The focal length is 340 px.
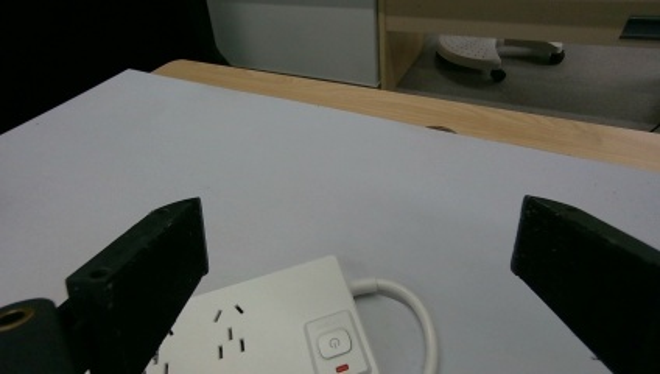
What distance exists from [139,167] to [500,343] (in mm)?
378

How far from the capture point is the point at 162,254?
0.07 m

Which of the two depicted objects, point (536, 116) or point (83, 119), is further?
point (83, 119)

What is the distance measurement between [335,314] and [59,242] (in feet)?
0.89

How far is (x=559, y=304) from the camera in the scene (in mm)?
80

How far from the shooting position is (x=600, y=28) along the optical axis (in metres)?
1.02

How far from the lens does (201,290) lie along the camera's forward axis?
0.25 metres

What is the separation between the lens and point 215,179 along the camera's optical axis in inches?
13.53

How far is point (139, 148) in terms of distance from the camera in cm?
40.5

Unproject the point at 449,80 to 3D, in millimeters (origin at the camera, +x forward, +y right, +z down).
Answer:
(1617, 573, -510)

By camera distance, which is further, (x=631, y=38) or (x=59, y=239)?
(x=631, y=38)

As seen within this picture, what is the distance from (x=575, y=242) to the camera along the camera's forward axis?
0.245 feet

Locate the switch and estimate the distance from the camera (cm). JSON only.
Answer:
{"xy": [338, 345], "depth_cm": 18.6}

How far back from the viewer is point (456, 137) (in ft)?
1.14

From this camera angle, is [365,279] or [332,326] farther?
[365,279]

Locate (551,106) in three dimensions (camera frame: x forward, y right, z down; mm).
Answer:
(1357, 898, -323)

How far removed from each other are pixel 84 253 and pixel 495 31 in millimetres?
1296

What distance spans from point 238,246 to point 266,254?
0.03 meters
